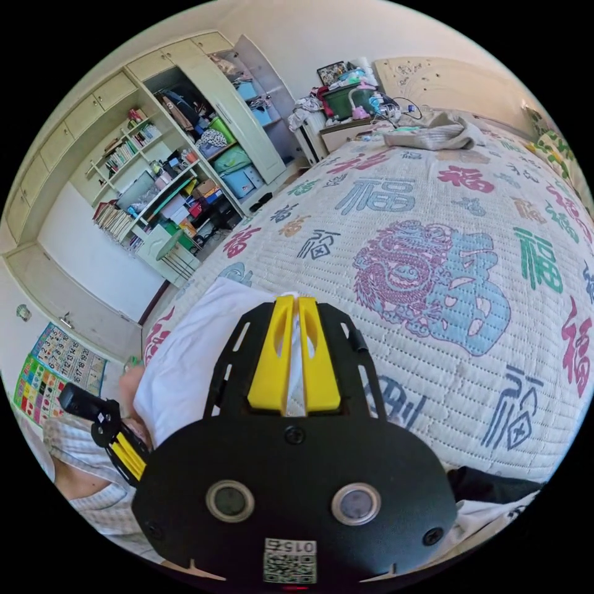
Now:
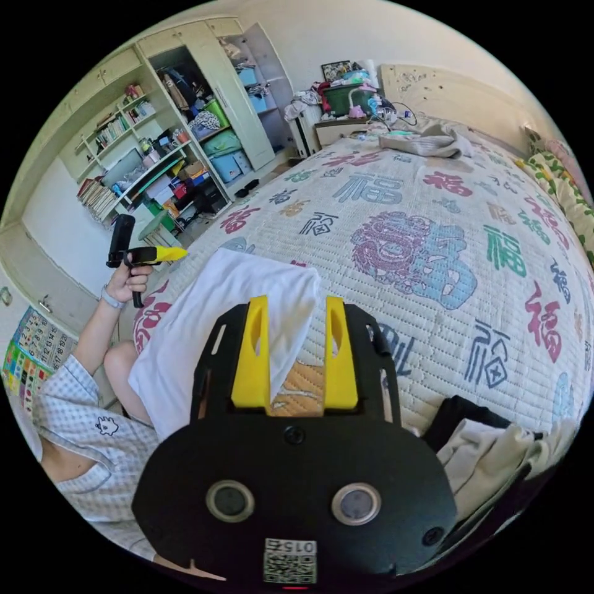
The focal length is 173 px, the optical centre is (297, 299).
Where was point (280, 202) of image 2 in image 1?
[281, 220]
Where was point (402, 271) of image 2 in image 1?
[417, 304]
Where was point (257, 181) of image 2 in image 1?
[270, 194]
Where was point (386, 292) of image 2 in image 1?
[395, 334]
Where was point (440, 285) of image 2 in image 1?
[466, 322]
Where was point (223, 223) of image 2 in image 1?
[225, 246]
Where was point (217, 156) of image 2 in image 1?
[228, 172]
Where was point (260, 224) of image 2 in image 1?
[259, 247]
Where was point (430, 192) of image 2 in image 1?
[448, 192]
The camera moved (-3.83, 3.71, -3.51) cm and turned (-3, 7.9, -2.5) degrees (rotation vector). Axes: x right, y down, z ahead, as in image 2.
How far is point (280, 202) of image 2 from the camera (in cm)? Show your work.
In image 1: (281, 220)
Lens distortion: too large to triangulate
Depth by eye ≈ 39.6 cm
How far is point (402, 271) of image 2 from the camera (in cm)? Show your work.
In image 1: (417, 304)
Lens distortion: too large to triangulate
Depth by eye ≈ 19.6 cm
